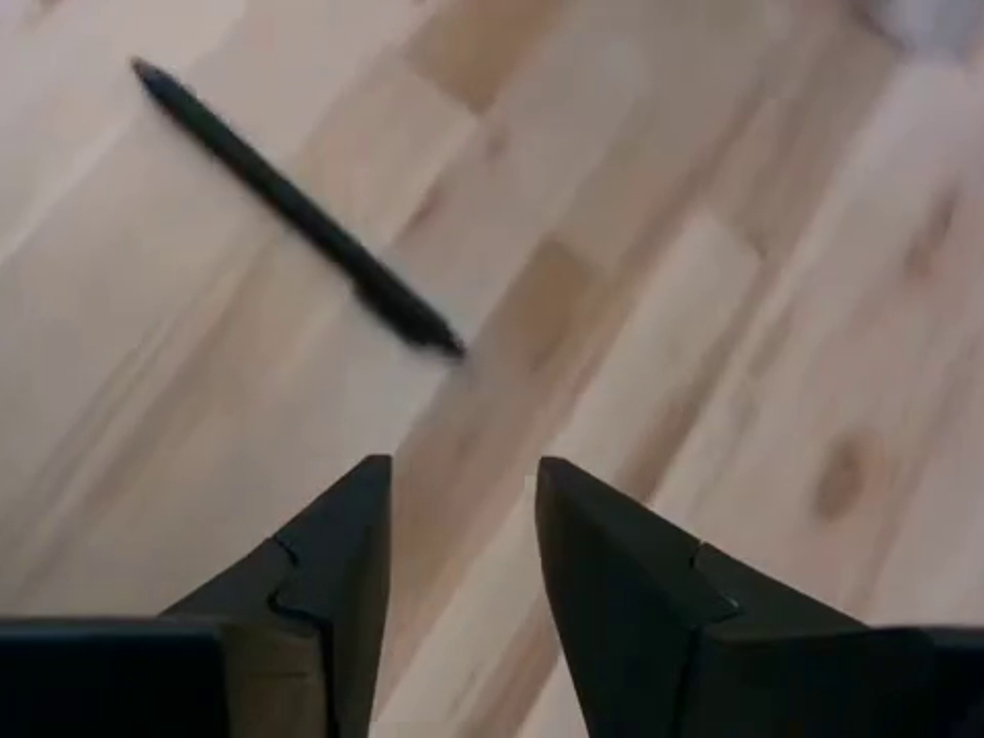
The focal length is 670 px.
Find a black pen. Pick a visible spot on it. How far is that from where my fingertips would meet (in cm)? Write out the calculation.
Where the fingertips would meet: at (476, 490), depth ≈ 11.0 cm
Black pen: at (384, 294), depth ≈ 22.6 cm
Ahead = object depth − fingertip depth = 22.6 − 11.0 = 11.6 cm
Right of the fingertips ≈ -2.0 cm
Down from the fingertips ≈ -4.6 cm
Straight-line distance = √(ahead² + right² + down²) = √(11.6² + (-2.0)² + (-4.6)²) = 12.6 cm
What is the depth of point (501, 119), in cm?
24.9
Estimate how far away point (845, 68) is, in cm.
28.9
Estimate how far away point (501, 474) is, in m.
0.230
